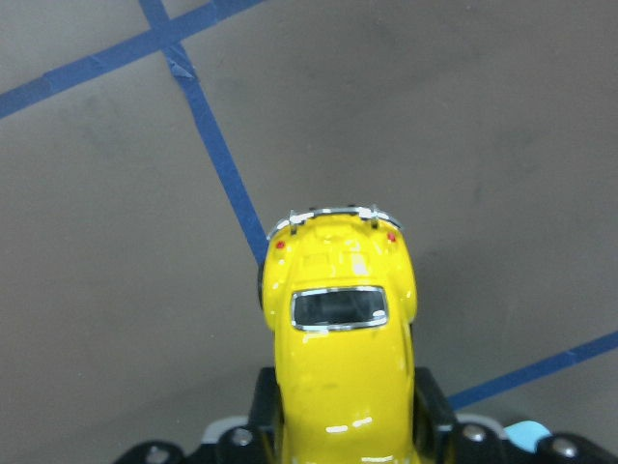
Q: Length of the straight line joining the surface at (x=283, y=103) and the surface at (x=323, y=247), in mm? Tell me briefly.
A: The real-world distance between the surface at (x=283, y=103) and the surface at (x=323, y=247) is approximately 111 millimetres.
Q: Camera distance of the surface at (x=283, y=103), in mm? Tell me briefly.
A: From where the picture was taken, the surface at (x=283, y=103) is about 220 millimetres away.
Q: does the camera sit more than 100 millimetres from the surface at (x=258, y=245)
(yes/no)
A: yes
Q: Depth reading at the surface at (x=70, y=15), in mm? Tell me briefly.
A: In this image, the depth of the surface at (x=70, y=15) is roughly 212 millimetres.
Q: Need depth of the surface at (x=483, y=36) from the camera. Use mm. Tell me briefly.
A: The surface at (x=483, y=36) is at a depth of 214 millimetres.
